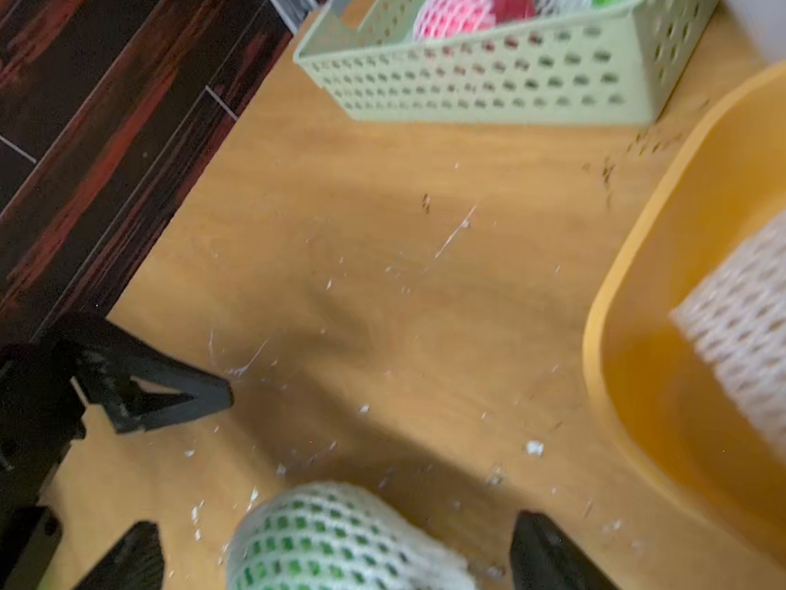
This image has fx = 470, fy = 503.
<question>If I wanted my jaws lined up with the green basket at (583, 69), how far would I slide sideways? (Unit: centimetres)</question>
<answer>right 13.5 cm</answer>
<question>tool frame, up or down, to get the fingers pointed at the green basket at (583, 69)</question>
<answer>up</answer>
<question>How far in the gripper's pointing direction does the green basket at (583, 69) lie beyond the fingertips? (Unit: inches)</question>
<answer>8.3 in</answer>
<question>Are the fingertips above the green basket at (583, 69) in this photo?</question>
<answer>no</answer>
